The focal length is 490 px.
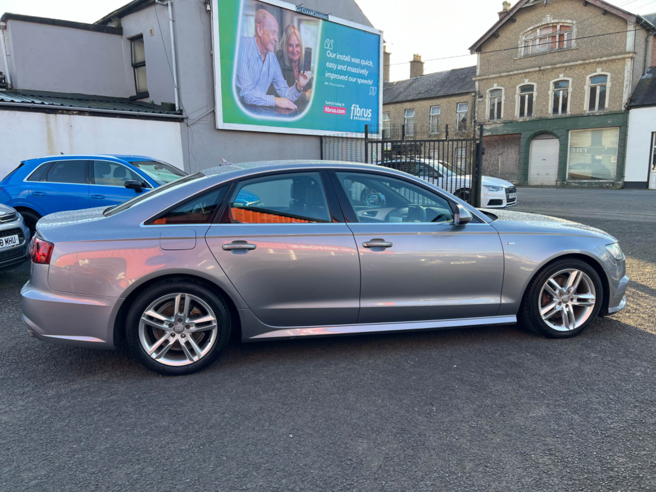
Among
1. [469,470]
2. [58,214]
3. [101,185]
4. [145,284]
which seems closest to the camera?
[469,470]

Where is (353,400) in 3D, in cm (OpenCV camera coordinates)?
(17, 100, 316)

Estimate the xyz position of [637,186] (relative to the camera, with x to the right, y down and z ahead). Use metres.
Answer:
(17.32, -3.33, 27.17)

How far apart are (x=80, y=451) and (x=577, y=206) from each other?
16118 millimetres

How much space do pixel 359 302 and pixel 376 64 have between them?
13.7 metres

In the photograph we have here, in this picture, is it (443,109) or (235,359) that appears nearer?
(235,359)

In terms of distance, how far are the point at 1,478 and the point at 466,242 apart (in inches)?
131

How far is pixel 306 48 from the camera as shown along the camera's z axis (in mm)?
13852

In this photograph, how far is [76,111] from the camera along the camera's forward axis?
1090 centimetres

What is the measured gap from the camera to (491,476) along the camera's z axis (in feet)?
7.82

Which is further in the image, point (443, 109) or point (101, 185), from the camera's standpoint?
point (443, 109)

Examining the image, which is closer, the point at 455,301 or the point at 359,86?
the point at 455,301

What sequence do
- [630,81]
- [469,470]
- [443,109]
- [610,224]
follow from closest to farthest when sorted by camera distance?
[469,470] < [610,224] < [630,81] < [443,109]

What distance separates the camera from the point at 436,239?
12.7 ft

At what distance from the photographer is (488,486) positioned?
2.31 meters

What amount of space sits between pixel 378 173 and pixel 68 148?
30.7ft

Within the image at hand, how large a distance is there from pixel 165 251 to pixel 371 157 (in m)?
11.7

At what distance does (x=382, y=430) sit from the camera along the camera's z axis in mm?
2799

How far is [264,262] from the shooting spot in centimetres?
354

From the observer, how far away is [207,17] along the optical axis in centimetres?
1192

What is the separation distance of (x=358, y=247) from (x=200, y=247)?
1.17 meters

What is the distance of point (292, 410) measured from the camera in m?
3.04

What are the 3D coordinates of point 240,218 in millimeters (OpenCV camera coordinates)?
(-656, -208, 3637)
